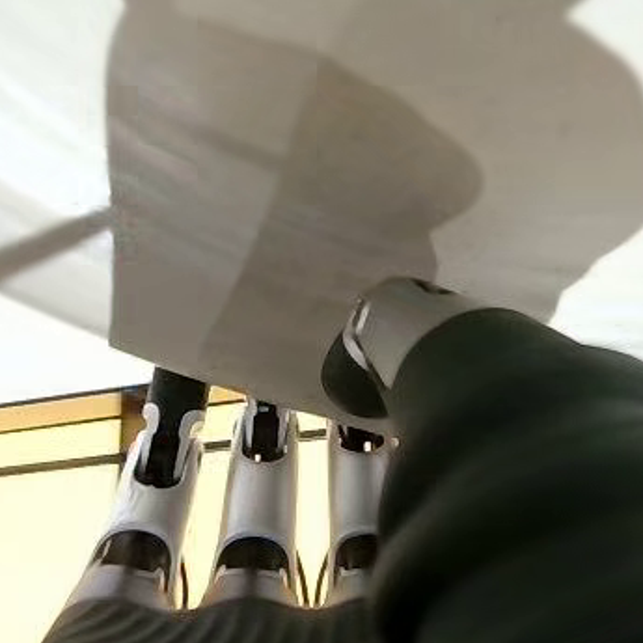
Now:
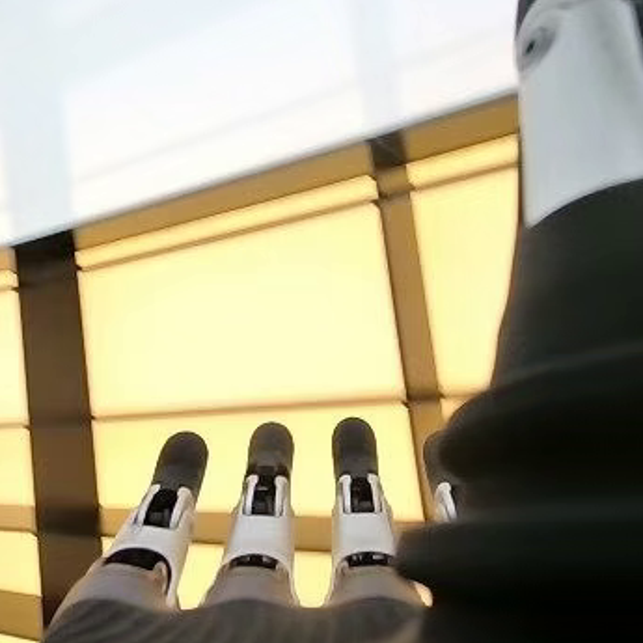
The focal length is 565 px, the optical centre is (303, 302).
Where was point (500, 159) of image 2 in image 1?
hidden
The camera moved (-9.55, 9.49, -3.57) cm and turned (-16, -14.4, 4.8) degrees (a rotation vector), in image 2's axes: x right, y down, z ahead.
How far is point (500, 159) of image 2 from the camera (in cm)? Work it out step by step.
Match in image 1: hidden, so can't triangulate
Depth by eye ≈ 56.9 cm
